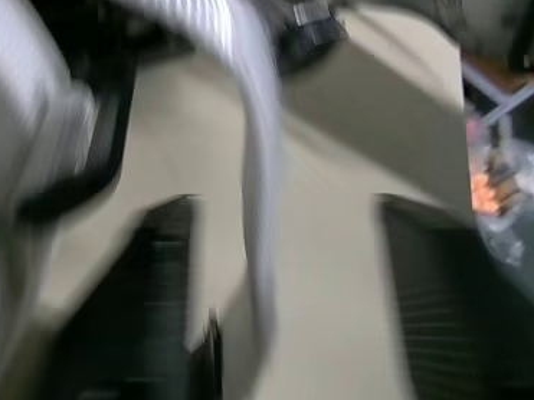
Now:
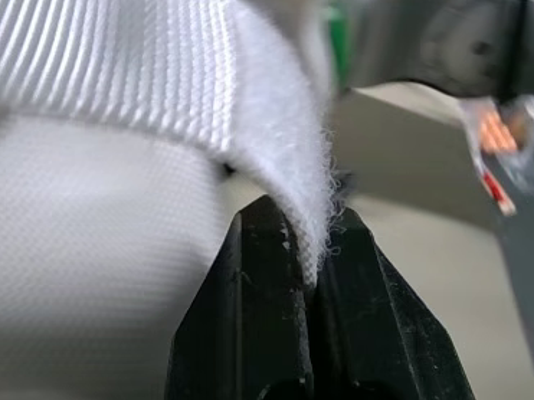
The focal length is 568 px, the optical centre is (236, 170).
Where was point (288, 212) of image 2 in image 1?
moved
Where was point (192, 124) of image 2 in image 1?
moved
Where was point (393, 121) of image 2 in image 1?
[394, 90]
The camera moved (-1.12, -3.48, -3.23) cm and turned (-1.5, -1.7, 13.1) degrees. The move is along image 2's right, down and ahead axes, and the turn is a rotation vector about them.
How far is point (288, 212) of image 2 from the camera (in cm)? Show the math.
Same point in image 1: it moved, so can't triangulate
Depth ≈ 7.2 cm
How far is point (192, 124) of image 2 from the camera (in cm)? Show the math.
Same point in image 1: it moved, so can't triangulate
Depth ≈ 6.5 cm
